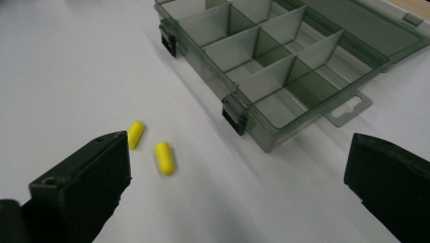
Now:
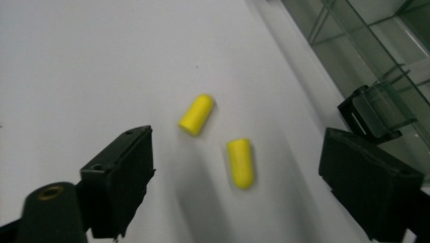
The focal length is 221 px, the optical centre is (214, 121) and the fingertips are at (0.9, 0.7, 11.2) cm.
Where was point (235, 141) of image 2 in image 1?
[157, 144]
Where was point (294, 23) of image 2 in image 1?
[194, 70]
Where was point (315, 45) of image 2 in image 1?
[207, 81]
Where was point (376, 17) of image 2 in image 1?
[242, 60]
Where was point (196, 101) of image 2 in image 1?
[130, 126]
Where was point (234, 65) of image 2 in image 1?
[157, 100]
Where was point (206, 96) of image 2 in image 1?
[137, 121]
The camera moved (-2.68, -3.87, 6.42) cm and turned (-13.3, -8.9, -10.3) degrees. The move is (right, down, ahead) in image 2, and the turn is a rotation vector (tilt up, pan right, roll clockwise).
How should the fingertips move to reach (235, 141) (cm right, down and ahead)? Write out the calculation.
Match in image 1: (157, 144)
Lens distortion: small
With the camera's turn undone = (157, 144) rotated by (13.3, 8.9, 10.3) degrees = (194, 85)
Disparity in y = 85 − 141 = -56 px
Pixels from centre = 85 − 121 = -36 px
Depth = (focal length × move down − pixels from centre × move ahead) ÷ disparity = (221 × (-3.87) − (-36) × 6.42) ÷ (-56) = (-855.27 − (-231.12)) ÷ (-56) = -624.15 ÷ (-56) = 11.1 cm
Right of the camera = (x − centre x) × depth ÷ focal length = (235 − 214) × 11.1 ÷ 221 = 1.1 cm
Down from the camera = (y − centre y) × depth ÷ focal length = (141 − 121) × 11.1 ÷ 221 = 1.0 cm
From the fingertips = (right, down, depth) − fingertips = (1.1, 1.0, 11.1) − (0.9, 0.7, 11.2) = (0.2, 0.3, -0.1) cm
Is that point where the fingertips would close? yes
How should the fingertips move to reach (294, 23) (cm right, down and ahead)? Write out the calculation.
Match in image 1: (194, 70)
Lens distortion: small
With the camera's turn undone = (194, 70) rotated by (13.3, 8.9, 10.3) degrees = (243, 12)
Disparity in x = 243 − 294 = -51 px
Pixels from centre = 243 − 214 = 29 px
Depth = (focal length × move right − pixels from centre × move ahead) ÷ disparity = (221 × (-2.68) − 29 × 6.42) ÷ (-51) = (-592.28 − 186.18) ÷ (-51) = -778.46 ÷ (-51) = 15.3 cm
Right of the camera = (x − centre x) × depth ÷ focal length = (294 − 214) × 15.3 ÷ 221 = 5.5 cm
Down from the camera = (y − centre y) × depth ÷ focal length = (23 − 121) × 15.3 ÷ 221 = -6.8 cm
From the fingertips = (right, down, depth) − fingertips = (5.5, -6.8, 15.3) − (0.9, 0.7, 11.2) = (4.6, -7.5, 4.1) cm
Is that point where the fingertips would close? no
